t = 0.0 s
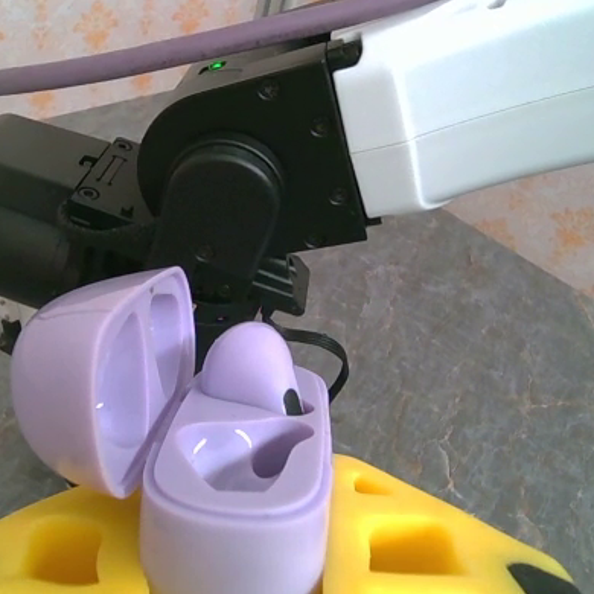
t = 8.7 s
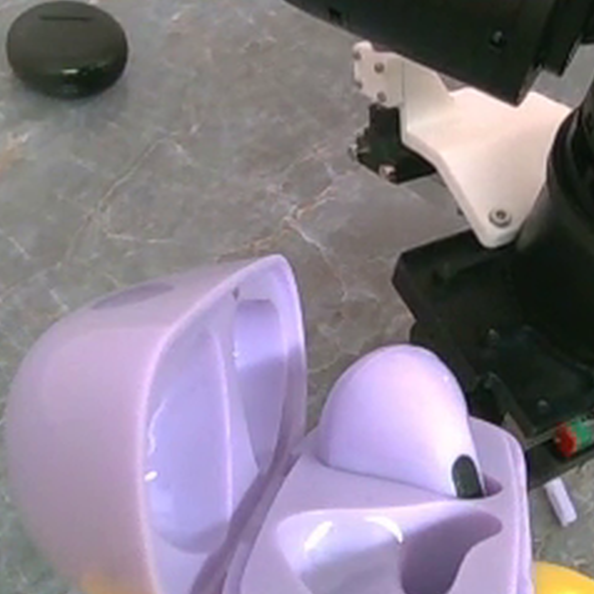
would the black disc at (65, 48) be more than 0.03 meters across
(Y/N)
Y
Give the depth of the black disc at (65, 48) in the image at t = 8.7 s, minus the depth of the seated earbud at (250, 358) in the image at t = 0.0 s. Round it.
0.32 meters
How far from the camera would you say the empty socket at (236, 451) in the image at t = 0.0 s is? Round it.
0.07 meters
